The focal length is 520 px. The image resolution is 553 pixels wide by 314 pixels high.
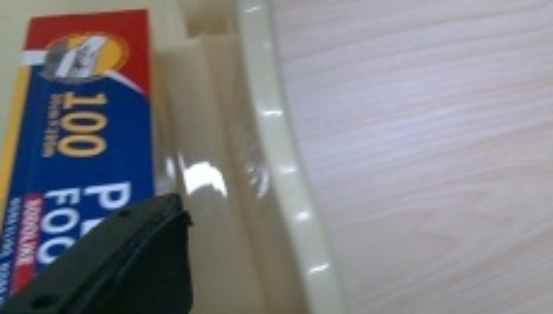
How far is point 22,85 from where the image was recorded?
0.215m

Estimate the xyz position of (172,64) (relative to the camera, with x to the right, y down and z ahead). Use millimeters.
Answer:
(-55, -50, 297)

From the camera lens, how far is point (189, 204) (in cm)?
28.5

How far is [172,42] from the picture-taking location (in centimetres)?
30.0

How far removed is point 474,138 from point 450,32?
7.0 cm

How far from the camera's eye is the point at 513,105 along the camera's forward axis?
318 millimetres

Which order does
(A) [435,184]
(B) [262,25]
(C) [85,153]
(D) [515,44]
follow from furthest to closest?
(D) [515,44] → (A) [435,184] → (C) [85,153] → (B) [262,25]

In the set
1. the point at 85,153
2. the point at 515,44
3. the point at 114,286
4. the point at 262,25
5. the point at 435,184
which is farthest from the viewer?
the point at 515,44

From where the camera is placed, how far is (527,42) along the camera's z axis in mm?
327

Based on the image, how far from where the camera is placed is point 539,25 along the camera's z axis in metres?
0.331

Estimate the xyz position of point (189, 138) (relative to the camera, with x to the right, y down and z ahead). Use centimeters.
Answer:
(-4.5, -0.9, 29.1)

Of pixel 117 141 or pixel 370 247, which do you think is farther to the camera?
pixel 370 247

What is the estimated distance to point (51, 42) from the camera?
23.1cm

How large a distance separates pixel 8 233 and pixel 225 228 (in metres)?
0.126

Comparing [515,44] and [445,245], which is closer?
[445,245]

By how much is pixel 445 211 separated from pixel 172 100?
167mm

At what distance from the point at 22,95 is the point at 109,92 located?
0.104 feet

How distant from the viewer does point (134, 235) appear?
0.277 feet

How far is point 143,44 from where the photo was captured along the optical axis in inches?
9.03

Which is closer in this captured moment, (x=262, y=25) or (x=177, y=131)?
(x=262, y=25)

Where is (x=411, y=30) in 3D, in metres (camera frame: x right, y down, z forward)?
(0.084, -0.079, 0.320)

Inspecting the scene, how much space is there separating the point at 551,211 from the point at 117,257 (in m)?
0.300
